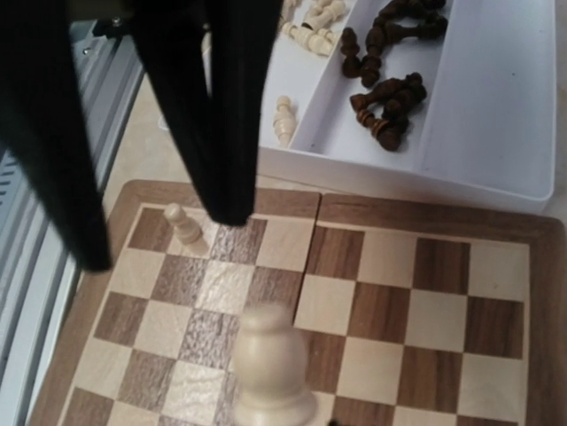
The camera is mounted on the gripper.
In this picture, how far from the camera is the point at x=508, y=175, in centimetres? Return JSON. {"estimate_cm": 28.1}
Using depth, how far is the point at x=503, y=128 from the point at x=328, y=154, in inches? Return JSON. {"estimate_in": 5.1}
